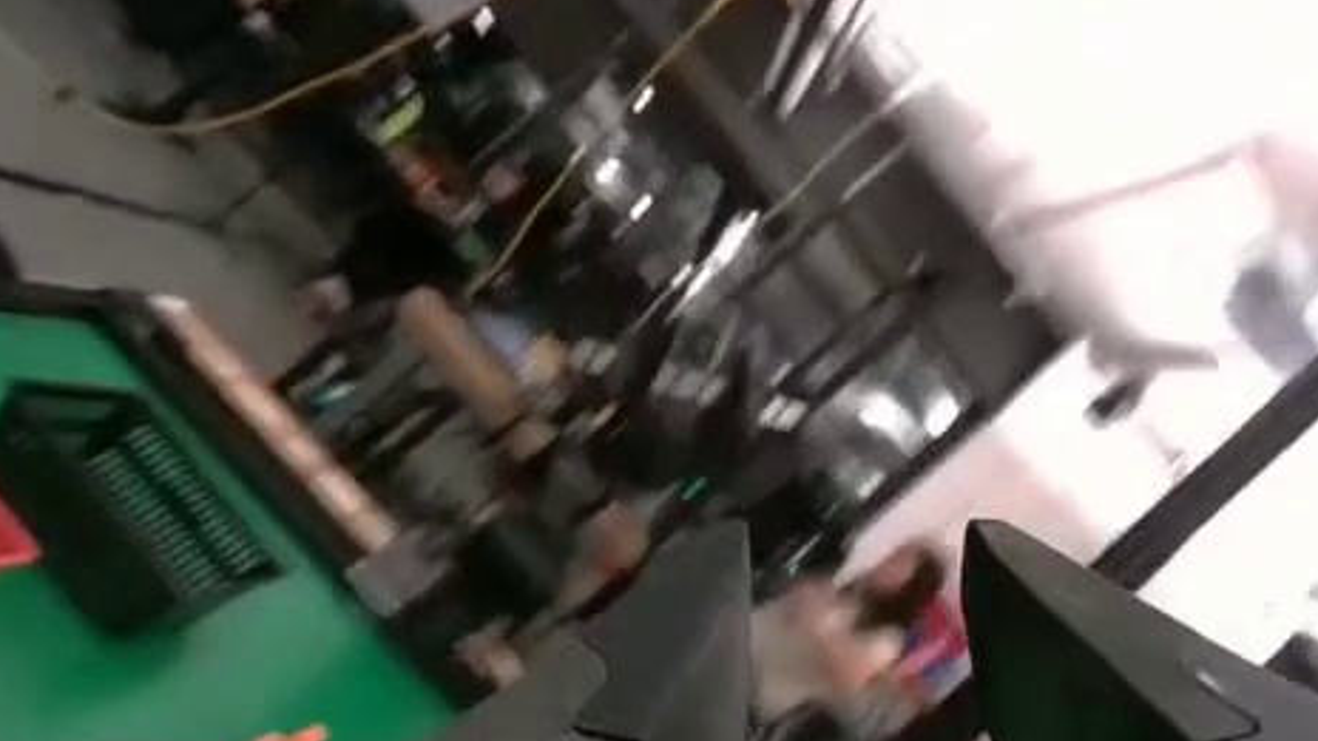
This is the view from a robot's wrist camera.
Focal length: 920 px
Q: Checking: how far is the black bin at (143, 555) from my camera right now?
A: 48.8 cm
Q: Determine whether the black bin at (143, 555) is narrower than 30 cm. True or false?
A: true
